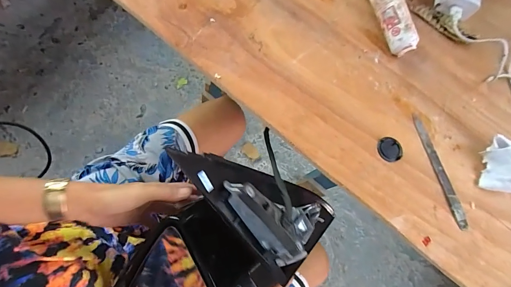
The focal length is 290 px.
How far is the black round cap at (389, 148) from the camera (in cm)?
35.5
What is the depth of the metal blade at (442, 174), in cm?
35.7
